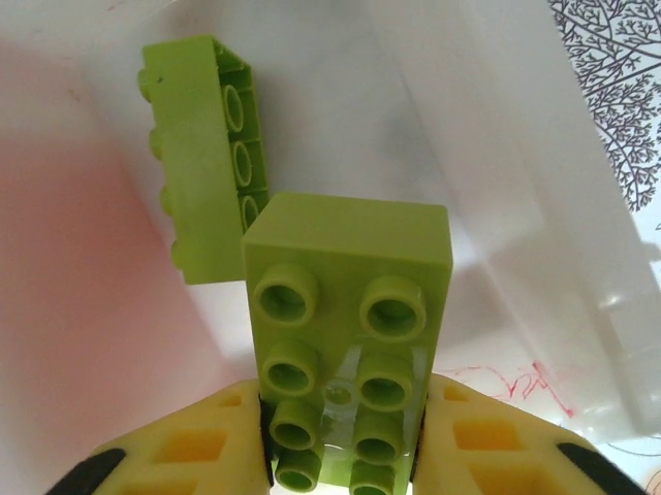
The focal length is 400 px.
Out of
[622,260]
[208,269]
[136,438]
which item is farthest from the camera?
[622,260]

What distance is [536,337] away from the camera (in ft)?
0.45

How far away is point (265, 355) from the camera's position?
74 millimetres

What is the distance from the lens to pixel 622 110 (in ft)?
0.40

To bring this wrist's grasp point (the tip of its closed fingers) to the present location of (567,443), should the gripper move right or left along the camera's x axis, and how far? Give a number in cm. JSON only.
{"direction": "right", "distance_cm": 3.5}

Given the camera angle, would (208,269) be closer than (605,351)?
Yes

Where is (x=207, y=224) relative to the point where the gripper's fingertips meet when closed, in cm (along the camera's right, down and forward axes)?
(-3.5, -4.2, 1.3)

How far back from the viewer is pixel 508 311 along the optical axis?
13.6 cm

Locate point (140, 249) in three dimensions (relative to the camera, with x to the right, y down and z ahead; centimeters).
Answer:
(-6.2, 0.1, 13.0)

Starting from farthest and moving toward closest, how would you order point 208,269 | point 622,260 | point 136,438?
point 622,260
point 208,269
point 136,438

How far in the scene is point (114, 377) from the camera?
100 mm

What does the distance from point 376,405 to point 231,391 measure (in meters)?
0.03

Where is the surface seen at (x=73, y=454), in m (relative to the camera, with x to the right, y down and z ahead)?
(-0.054, 0.043, 0.083)

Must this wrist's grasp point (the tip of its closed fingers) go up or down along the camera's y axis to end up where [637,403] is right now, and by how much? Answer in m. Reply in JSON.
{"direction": "down", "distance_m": 0.018}

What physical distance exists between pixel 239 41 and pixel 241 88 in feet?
0.07

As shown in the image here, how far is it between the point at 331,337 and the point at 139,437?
0.116 feet

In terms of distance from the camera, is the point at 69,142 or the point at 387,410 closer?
the point at 387,410

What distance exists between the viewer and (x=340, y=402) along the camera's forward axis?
76mm

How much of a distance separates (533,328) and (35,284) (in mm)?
144

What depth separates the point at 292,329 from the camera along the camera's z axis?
7.0 cm

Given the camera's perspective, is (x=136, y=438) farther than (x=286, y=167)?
No

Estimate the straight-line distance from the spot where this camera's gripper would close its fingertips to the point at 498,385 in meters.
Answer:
0.08

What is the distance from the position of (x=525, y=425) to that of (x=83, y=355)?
0.10m

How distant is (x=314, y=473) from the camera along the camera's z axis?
0.08 meters

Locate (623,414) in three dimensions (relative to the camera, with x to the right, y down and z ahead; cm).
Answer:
(10.1, 5.8, 13.9)

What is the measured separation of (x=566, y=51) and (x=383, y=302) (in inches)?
4.25

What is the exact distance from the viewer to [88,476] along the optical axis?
55mm
